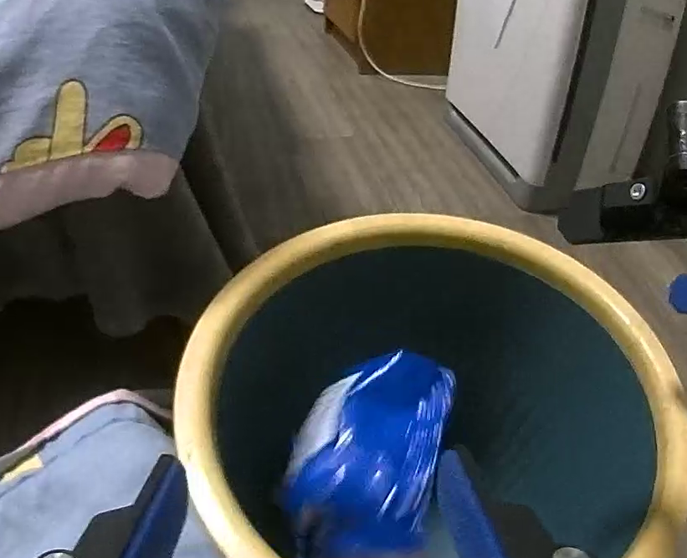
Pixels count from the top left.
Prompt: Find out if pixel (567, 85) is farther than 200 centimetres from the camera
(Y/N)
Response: N

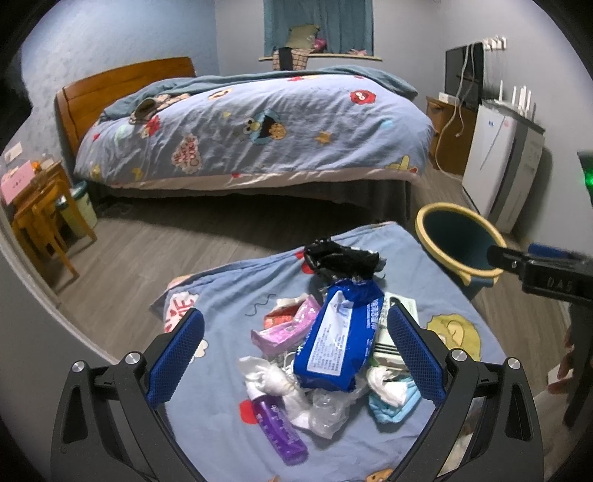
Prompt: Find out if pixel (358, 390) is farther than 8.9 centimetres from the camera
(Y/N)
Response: Y

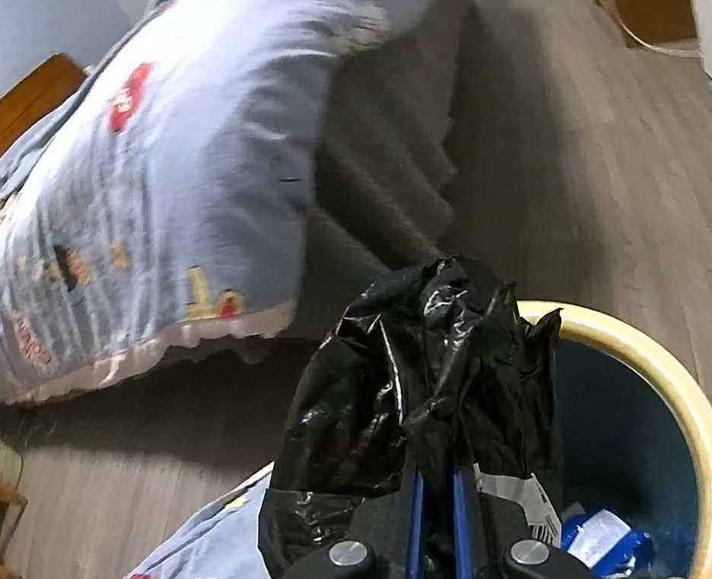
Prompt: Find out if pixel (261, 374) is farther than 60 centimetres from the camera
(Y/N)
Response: Y

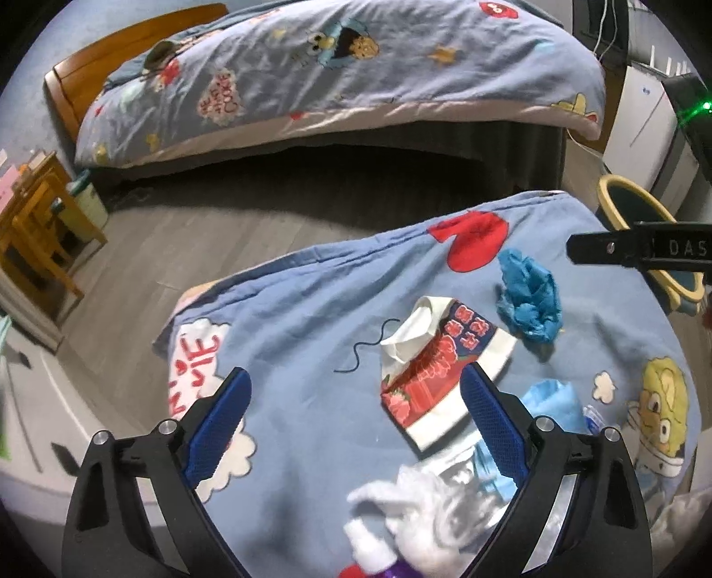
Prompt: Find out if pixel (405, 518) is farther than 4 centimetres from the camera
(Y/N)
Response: Y

